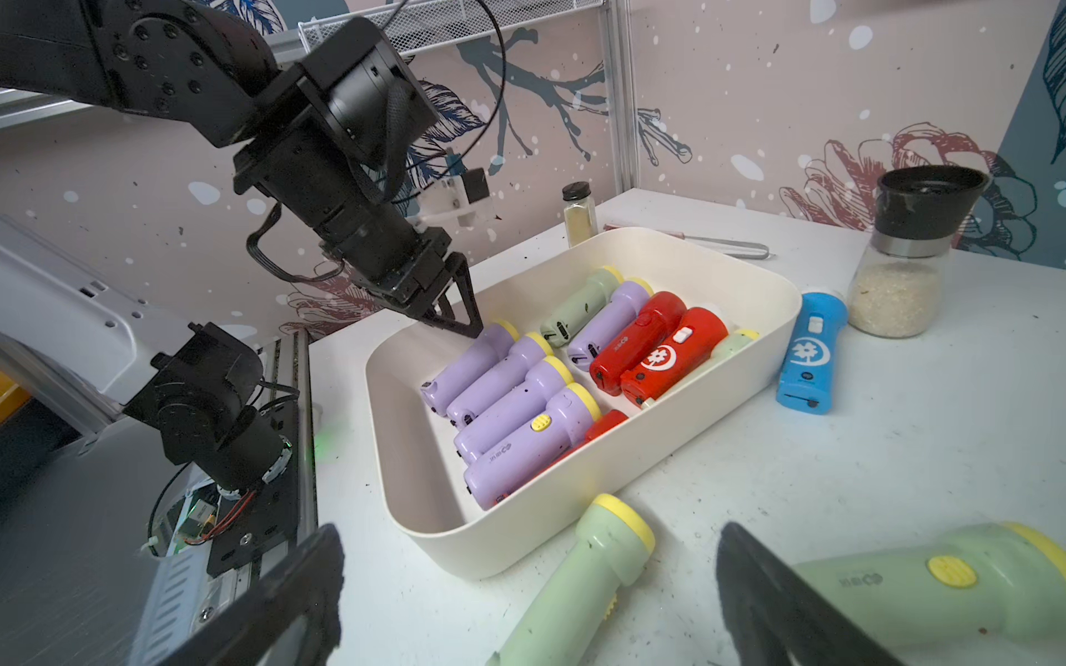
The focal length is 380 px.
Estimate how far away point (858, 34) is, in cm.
45.3
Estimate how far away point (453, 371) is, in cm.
39.7
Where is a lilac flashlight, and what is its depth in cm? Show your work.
Location: (519, 405)
Edge pixels: (461, 457), (563, 365)
Apparent span = sqrt((563 - 461)^2 + (457 - 365)^2) = 137 px
True span: about 11.9 cm
Distance from the camera = focal length * true span / apparent span = 380 * 11.9 / 137 = 33.0 cm
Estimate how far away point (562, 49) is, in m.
0.696
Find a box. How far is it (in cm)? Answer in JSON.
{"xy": [475, 542], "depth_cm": 23.0}
